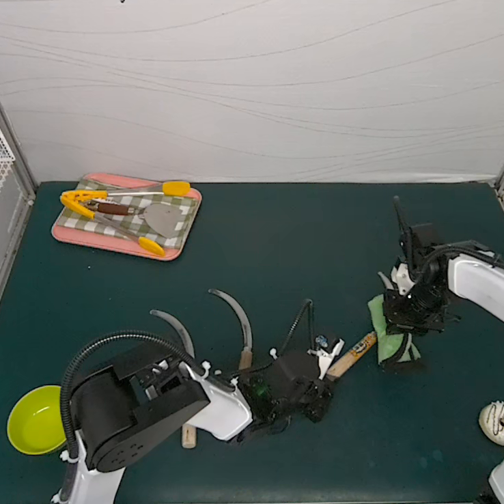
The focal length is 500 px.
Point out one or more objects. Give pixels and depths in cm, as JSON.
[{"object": "white frosted donut", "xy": [497, 419], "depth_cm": 84.7}, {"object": "pink plastic tray", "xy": [150, 217], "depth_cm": 114.5}, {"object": "yellow-tipped steel tongs", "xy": [179, 188], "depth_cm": 121.1}, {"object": "green checkered cloth", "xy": [117, 207], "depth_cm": 116.5}, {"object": "wooden-handled steel spatula", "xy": [165, 220], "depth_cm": 115.2}]
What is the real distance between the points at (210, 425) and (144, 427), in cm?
15.2
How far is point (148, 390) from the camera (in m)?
0.56
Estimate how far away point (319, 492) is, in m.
0.80
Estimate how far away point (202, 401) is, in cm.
50.6
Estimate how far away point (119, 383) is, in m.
0.52
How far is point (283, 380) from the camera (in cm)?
71.2
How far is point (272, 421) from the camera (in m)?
0.72
